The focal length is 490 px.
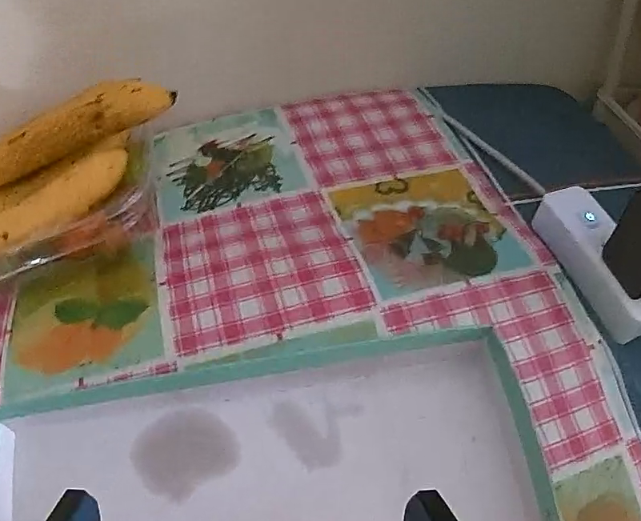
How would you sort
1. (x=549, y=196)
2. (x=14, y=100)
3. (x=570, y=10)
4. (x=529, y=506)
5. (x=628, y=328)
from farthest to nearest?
(x=570, y=10) → (x=14, y=100) → (x=549, y=196) → (x=628, y=328) → (x=529, y=506)

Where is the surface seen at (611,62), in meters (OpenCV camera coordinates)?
(0.338, -0.245, 0.465)

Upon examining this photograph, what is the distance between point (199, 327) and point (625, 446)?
26.9cm

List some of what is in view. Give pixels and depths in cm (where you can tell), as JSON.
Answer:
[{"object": "clear box", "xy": [59, 251]}, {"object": "white tray", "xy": [531, 451], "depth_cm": 21.5}]

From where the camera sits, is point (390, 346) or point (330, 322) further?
point (330, 322)

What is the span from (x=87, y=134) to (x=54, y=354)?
0.493ft

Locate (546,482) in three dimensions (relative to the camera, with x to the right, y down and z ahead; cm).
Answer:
(11.2, 9.8, 20.0)

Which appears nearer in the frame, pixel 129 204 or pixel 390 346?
pixel 390 346

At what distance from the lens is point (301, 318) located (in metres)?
0.286

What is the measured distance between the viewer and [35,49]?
0.339 metres

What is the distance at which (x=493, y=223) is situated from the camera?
0.343m

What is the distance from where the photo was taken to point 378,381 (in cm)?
26.2

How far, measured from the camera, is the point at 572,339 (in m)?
0.277

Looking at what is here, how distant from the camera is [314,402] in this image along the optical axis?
0.254 m

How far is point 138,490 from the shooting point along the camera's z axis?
0.221 m

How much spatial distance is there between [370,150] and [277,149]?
0.076m

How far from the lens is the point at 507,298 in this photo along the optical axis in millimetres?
294

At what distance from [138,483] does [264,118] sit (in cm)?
32.5
